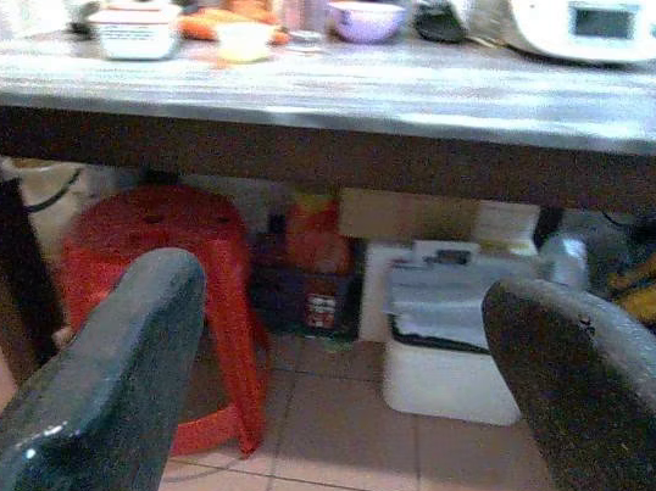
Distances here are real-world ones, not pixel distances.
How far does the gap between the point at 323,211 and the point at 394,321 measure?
324mm

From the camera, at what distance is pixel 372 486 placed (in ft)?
3.033

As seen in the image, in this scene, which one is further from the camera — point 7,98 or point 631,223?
point 631,223

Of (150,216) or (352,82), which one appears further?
(150,216)

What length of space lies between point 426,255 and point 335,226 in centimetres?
21.7

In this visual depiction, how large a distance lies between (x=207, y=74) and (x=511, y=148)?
1.275ft

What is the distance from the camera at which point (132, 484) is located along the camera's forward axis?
0.067 m

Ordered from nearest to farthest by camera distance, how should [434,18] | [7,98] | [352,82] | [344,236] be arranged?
1. [7,98]
2. [352,82]
3. [434,18]
4. [344,236]

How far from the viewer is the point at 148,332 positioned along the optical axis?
2.75 inches

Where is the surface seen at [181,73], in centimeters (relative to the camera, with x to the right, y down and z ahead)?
(-19.2, -22.5, 64.5)

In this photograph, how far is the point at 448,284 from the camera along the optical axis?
40.56 inches

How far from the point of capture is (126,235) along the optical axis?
0.790 meters

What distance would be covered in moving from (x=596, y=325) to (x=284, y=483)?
959 millimetres

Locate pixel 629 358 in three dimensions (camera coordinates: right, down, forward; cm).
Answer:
(4.2, 1.6, 6.8)

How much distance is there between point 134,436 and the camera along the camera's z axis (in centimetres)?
6.6

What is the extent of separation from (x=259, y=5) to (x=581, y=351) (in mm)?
1078

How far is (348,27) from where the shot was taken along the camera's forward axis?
36.24 inches

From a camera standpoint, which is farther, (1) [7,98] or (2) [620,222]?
(2) [620,222]

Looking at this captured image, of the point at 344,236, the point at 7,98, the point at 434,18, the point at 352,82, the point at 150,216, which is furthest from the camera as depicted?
the point at 344,236

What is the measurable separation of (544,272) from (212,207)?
71.7 centimetres

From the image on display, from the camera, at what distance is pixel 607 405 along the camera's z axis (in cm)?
6.9

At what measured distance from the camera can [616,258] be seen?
1077mm

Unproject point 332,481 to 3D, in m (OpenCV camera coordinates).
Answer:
(0.008, 0.448, 0.926)
